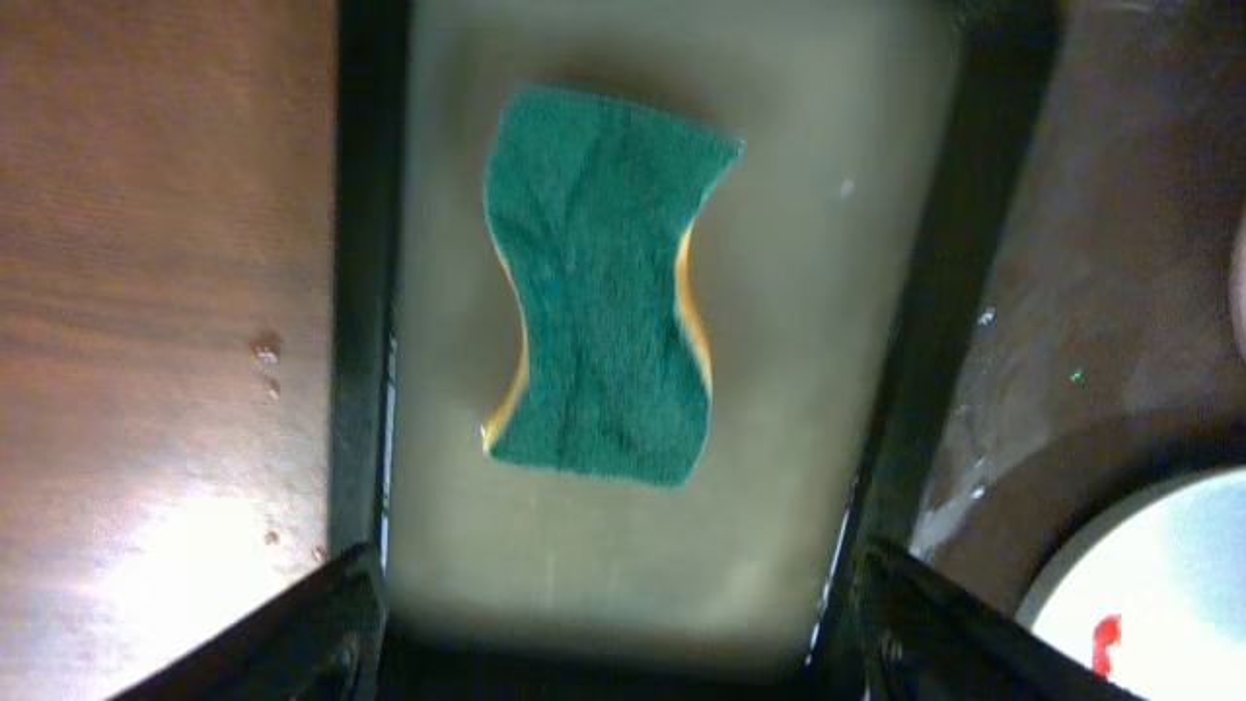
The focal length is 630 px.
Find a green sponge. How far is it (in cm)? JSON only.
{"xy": [604, 174], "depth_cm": 18.4}
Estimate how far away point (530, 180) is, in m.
0.18
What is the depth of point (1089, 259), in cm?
22.1
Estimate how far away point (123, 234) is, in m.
0.22
